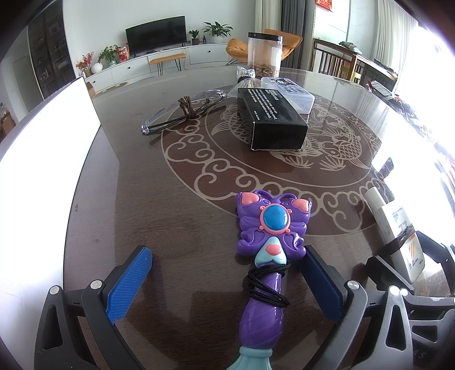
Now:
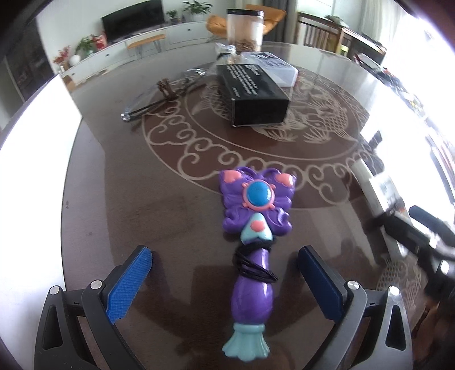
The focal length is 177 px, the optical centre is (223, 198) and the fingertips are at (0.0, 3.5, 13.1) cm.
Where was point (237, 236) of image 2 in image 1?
[251, 258]
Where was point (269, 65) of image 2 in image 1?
[288, 91]
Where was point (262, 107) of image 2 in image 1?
[281, 132]
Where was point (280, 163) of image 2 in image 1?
[296, 189]
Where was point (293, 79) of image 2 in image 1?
[311, 106]
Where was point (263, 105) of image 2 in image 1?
[282, 131]
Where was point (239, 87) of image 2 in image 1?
[260, 111]
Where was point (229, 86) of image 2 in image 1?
[250, 109]
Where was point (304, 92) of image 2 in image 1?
[320, 120]
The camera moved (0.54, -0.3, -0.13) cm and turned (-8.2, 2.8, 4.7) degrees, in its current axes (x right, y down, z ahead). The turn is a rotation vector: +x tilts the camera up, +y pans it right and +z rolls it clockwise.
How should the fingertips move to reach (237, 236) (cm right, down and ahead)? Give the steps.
Match in image 1: (251, 258)
Lens distortion: small
Without the rotation = (251, 258) rotated by (8.2, -2.8, -4.7) degrees = (245, 229)
Shift in x = 245 − 237 = 8 px, too small to triangulate
Depth ≈ 11.8 cm
Right of the camera = (x − centre x) × depth / focal length = (237 − 223) × 11.8 / 177 = 0.9 cm
Down from the camera = (y − centre y) × depth / focal length = (236 − 198) × 11.8 / 177 = 2.5 cm
From the fingertips = (right, down, depth) − fingertips = (0.9, 2.5, 11.8) − (0.0, 3.5, 13.1) = (0.9, -1.0, -1.3) cm
If I closed now, would that point be between the fingertips? maybe
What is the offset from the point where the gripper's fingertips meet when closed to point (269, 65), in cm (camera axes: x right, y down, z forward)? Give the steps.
Match in image 1: (288, 91)
Lens distortion: too large to triangulate
Depth ≈ 17.5 cm
Right of the camera ≈ 5.9 cm
Down from the camera ≈ -17.0 cm
From the fingertips = (right, down, depth) − fingertips = (5.9, -17.0, 17.5) − (0.0, 3.5, 13.1) = (5.9, -20.5, 4.4) cm
If I closed now, would that point be between the fingertips? no
